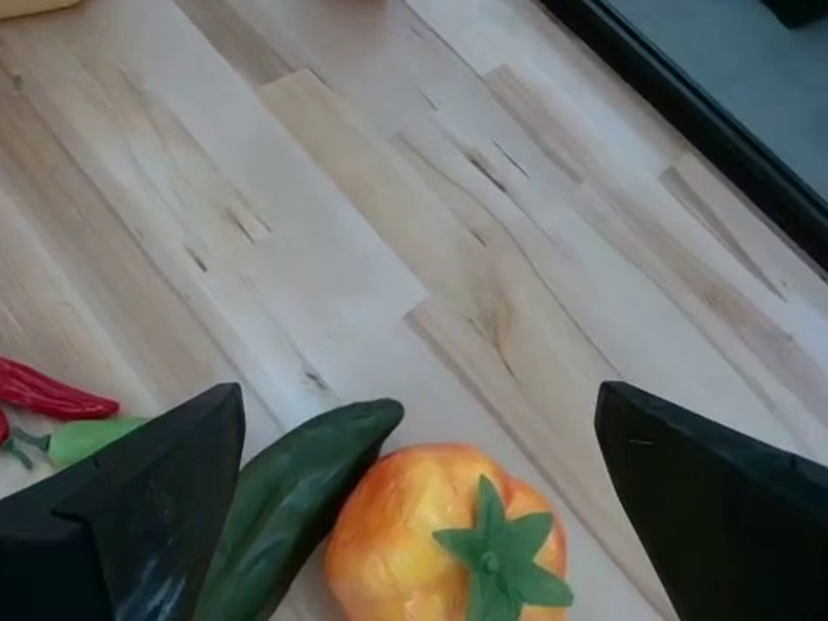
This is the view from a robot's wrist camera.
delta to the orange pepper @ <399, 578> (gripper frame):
left 0.3 cm, down 7.7 cm, forward 3.2 cm
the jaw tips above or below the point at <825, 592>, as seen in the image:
above
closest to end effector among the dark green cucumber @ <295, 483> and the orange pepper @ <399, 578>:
the orange pepper
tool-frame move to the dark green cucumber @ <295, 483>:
left 3.9 cm, down 7.3 cm, forward 7.2 cm
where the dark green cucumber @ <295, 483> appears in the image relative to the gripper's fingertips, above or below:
below
